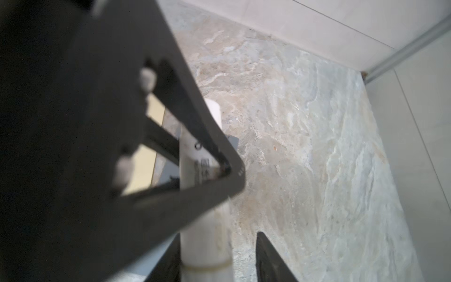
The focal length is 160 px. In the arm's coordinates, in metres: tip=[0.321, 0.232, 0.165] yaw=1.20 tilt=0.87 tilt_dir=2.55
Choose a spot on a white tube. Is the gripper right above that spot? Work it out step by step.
White tube: at (205, 243)
Going straight down, the gripper lands at: (215, 242)
Offset right in the picture: about -0.012 m
Offset up in the picture: about 0.003 m
Picture right, in the arm's axes = (cos(yaw), sin(yaw)) = (cos(1.20), sin(1.20)) = (0.362, 0.932)
Picture up, in the arm's axes = (-sin(yaw), cos(yaw)) = (-0.932, 0.362)
Move = offset right * picture right + offset up * picture up = -0.012 * (0.362, 0.932) + 0.003 * (-0.932, 0.362) = (-0.007, -0.010) m
Goal = tip + move = (0.321, 0.232) + (-0.007, -0.010) = (0.314, 0.222) m
Length of the move = sqrt((-0.007)^2 + (-0.010)^2) = 0.012 m
Lined up (within 0.02 m)? 0.012 < 0.02, so yes
